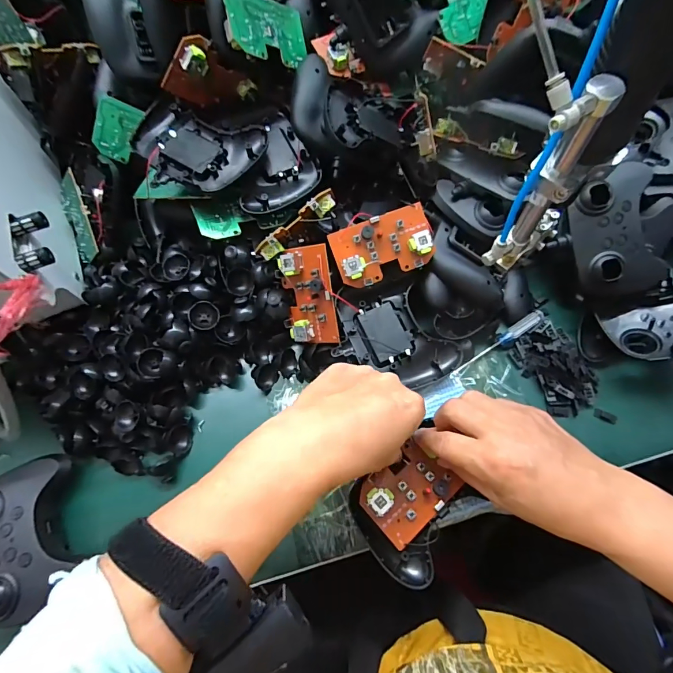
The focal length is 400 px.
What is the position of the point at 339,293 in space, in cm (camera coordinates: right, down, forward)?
(0.4, -4.1, 37.9)

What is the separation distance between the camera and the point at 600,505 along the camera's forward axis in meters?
0.241

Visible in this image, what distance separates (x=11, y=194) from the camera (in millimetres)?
368

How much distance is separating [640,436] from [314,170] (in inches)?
16.08

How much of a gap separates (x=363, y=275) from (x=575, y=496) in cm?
23.4

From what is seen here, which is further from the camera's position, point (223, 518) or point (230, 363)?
point (230, 363)

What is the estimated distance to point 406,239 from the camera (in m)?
0.367

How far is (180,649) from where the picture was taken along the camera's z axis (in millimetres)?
182

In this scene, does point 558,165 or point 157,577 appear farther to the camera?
point 558,165

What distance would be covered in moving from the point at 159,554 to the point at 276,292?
0.249 metres

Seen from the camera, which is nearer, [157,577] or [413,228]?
[157,577]

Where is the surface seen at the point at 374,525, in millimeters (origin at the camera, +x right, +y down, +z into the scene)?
(31, 150, 311)

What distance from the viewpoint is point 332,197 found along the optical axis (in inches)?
14.59

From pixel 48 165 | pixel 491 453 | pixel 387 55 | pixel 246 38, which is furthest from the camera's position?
pixel 48 165

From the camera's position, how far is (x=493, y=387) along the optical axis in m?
0.386

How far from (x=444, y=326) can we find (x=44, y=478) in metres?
0.385

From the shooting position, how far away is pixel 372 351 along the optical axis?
373mm

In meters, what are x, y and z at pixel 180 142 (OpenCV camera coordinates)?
(-0.150, -0.188, 0.388)

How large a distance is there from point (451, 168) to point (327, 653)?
49.0 cm

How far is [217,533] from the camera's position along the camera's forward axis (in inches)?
7.83

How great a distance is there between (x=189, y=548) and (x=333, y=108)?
1.187 ft

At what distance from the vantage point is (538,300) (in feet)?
1.371

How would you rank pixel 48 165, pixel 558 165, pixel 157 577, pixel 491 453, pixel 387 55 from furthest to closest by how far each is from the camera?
pixel 48 165
pixel 387 55
pixel 491 453
pixel 558 165
pixel 157 577
